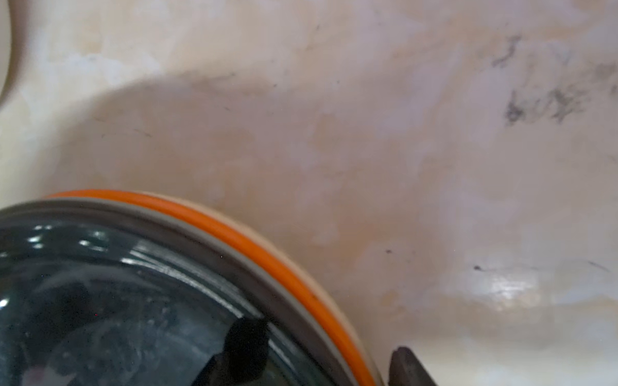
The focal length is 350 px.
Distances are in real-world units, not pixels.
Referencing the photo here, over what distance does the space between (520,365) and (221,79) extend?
120mm

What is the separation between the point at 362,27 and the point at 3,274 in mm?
116

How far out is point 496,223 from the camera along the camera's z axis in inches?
3.78

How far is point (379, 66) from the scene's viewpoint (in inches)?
3.66

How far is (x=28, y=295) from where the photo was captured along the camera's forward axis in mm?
101

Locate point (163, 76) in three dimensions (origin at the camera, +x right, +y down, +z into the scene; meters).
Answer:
(-0.046, -0.035, 0.109)

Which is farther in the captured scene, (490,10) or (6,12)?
(6,12)

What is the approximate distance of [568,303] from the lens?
0.097 meters

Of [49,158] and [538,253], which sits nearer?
[538,253]

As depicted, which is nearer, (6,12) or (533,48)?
(533,48)

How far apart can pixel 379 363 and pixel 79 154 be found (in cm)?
12.3

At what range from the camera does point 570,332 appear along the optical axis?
0.323 ft

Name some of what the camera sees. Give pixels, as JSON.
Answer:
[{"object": "orange plate", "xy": [282, 272]}]

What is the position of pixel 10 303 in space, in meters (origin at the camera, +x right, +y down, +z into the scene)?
(-0.086, 0.030, 0.103)

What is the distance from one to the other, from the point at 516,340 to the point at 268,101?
0.098 meters

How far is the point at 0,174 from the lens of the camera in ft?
0.441

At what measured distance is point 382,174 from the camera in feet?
0.328

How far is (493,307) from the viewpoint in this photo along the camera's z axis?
102mm
